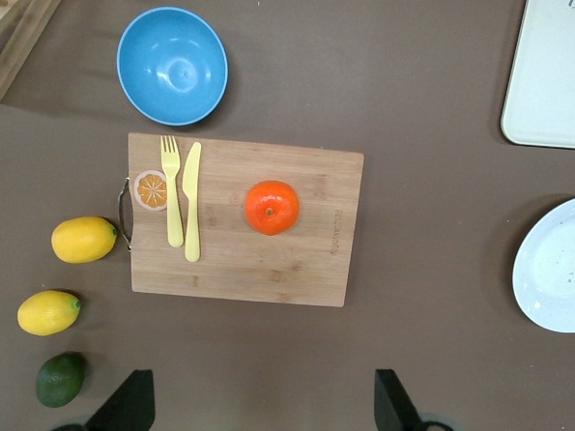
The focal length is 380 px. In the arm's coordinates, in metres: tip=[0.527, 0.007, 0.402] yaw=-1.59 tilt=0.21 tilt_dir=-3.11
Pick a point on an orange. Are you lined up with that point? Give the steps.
Orange: pixel (272, 202)
Where the gripper would land: (278, 207)
Gap right in the image ≈ -0.008 m
Gap up in the image ≈ 0.007 m
Image right, in the arm's axes = (cos(yaw), sin(yaw)) = (cos(-1.59), sin(-1.59)) = (-0.019, -1.000)
Image up, in the arm's axes = (-sin(yaw), cos(yaw)) = (1.000, -0.019)
Move = gap right × image right + gap up × image up = -0.008 × (-0.019, -1.000) + 0.007 × (1.000, -0.019) = (0.007, 0.008) m
Goal = tip + move = (0.527, 0.007) + (0.007, 0.008) = (0.534, 0.015) m
Distance to move = √(0.007² + 0.008²) = 0.011 m
Lined up (within 0.02 m)? 0.011 < 0.02, so yes
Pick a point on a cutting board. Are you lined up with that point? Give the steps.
Cutting board: pixel (298, 266)
Where the gripper would land: (278, 207)
Gap right in the image ≈ 0.027 m
Gap up in the image ≈ -0.105 m
Image right, in the arm's axes = (cos(yaw), sin(yaw)) = (cos(-1.59), sin(-1.59)) = (-0.019, -1.000)
Image up, in the arm's axes = (-sin(yaw), cos(yaw)) = (1.000, -0.019)
Move = gap right × image right + gap up × image up = 0.027 × (-0.019, -1.000) + (-0.105) × (1.000, -0.019) = (-0.106, -0.025) m
Goal = tip + move = (0.527, 0.007) + (-0.106, -0.025) = (0.421, -0.018) m
Distance to move = √((-0.106)² + (-0.025)²) = 0.109 m
Lined up (within 0.02 m)? 0.109 ≥ 0.02, so no
